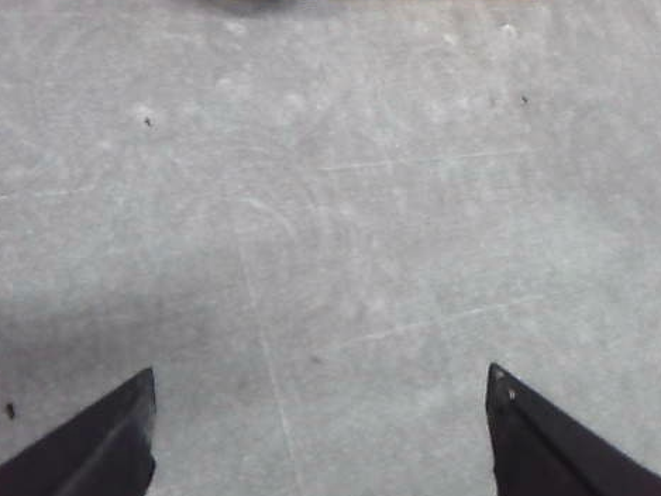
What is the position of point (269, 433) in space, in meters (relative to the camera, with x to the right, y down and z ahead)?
(-0.023, 0.072, 0.249)

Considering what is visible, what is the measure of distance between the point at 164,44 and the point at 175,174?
0.064 metres

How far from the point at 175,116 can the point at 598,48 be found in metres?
0.286

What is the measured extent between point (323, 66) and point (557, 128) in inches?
5.81

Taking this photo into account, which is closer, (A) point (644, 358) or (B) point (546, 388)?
(B) point (546, 388)

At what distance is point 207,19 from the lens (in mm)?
300

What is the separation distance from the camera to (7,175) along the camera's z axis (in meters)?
0.240

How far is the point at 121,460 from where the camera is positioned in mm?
103

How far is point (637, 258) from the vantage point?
364 millimetres

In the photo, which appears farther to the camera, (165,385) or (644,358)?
(644,358)

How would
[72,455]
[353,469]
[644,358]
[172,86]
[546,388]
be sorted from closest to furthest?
[72,455], [353,469], [172,86], [546,388], [644,358]

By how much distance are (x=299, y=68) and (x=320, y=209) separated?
2.94 inches

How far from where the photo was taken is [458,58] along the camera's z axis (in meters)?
0.360

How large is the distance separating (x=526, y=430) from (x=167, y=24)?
25.1cm

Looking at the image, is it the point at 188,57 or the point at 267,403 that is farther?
the point at 188,57

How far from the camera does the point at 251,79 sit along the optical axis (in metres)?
0.299

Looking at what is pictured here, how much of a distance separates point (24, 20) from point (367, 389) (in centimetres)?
20.9

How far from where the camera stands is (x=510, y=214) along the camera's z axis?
1.105 feet

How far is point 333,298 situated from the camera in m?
0.279

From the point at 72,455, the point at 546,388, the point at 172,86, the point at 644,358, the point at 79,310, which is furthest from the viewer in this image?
the point at 644,358

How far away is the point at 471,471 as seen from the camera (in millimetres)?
278

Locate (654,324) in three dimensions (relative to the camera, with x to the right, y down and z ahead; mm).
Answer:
(176, 42, 352)

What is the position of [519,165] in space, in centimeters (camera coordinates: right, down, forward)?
(10.3, -4.5, 35.1)
